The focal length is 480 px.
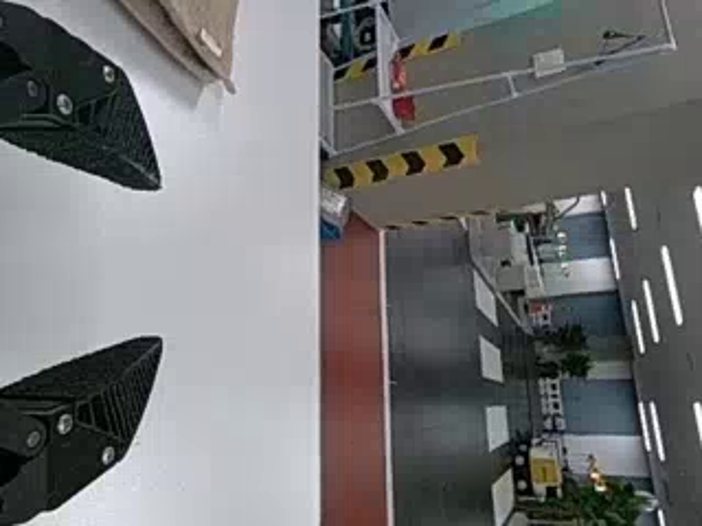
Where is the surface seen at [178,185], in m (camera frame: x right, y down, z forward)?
(-0.145, -0.065, 0.393)

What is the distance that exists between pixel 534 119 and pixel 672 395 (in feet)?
28.231

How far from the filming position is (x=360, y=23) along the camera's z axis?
2.732 meters

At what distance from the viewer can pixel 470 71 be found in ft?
7.728

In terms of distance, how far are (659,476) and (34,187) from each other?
13548 mm

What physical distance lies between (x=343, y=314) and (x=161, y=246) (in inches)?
88.79

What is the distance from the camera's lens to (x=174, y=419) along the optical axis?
1.169 feet

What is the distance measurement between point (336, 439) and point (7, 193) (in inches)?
89.42

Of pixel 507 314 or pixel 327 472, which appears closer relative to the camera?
pixel 327 472

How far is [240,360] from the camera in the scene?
1.437 ft

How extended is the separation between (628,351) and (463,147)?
13178 millimetres

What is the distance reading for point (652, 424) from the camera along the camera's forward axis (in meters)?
10.908

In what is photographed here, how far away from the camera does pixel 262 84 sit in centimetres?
53.8

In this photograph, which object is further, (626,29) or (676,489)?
(676,489)

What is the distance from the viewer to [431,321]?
4348mm

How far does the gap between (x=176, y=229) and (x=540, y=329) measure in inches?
578.51

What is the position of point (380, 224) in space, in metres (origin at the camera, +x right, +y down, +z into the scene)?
(0.188, -0.248, 3.096)

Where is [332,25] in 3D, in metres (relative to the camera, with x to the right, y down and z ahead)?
(-0.114, -1.435, 2.849)

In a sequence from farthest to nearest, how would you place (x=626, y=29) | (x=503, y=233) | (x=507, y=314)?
1. (x=507, y=314)
2. (x=503, y=233)
3. (x=626, y=29)

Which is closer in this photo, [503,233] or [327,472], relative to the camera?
[327,472]

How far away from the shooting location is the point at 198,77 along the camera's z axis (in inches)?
17.04

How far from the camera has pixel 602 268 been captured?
1287.4cm

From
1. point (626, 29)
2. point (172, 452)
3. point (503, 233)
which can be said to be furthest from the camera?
point (503, 233)
